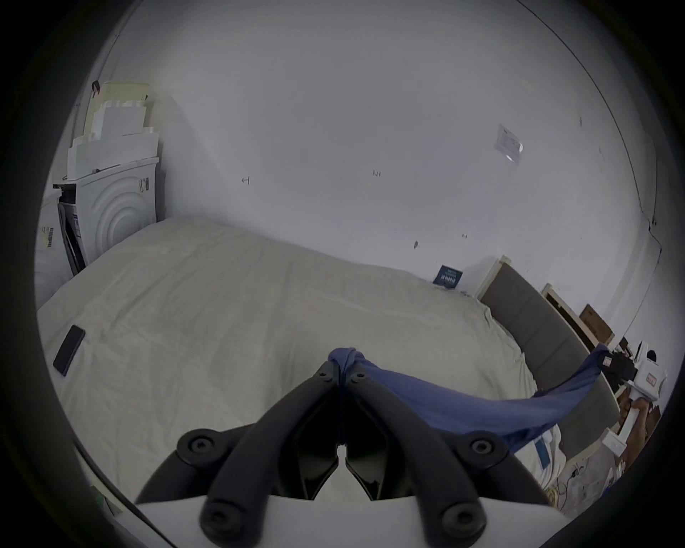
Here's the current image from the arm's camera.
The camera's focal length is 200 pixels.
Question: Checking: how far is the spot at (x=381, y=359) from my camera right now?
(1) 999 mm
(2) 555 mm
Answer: 2

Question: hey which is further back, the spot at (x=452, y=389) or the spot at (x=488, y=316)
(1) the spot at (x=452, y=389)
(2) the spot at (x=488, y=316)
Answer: 2

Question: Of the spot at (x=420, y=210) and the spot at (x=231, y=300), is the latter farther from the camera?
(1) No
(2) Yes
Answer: 1

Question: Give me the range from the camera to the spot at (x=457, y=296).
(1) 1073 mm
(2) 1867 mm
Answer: 1

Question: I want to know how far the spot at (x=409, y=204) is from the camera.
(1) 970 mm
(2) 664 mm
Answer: 1

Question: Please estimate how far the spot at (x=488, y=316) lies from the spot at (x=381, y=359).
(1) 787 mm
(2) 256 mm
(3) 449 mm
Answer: 1

